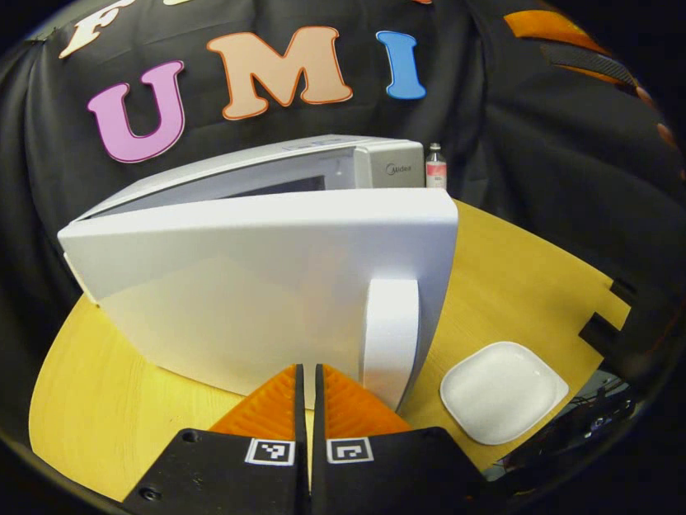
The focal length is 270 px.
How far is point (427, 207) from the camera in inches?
4.13

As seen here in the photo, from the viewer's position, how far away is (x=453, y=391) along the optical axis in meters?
0.231

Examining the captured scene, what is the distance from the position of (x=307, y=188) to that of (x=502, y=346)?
317 millimetres

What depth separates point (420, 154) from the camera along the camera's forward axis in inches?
10.16

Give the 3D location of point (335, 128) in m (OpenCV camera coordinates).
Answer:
(-0.008, -0.398, 0.640)

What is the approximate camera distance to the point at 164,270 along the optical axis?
0.137m

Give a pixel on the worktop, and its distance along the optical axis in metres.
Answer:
(110, 399), 0.198 metres

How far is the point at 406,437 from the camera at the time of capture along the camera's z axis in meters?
0.067

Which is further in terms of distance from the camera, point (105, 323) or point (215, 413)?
point (105, 323)

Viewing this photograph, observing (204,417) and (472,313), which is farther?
(472,313)

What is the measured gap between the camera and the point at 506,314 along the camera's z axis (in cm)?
32.4

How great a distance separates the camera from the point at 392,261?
11.6 cm

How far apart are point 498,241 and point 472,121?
58.6 centimetres

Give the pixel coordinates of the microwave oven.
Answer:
(275, 285)

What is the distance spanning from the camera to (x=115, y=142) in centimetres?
44.4

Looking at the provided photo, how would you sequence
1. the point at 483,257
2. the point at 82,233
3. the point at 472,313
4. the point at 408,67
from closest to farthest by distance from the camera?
the point at 82,233
the point at 472,313
the point at 483,257
the point at 408,67

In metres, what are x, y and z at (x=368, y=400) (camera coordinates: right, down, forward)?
(0.013, 0.072, 0.102)

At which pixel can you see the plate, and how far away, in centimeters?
[501,391], 21.5 centimeters

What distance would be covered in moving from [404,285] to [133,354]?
416mm

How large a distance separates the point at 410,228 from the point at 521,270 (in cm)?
43.3
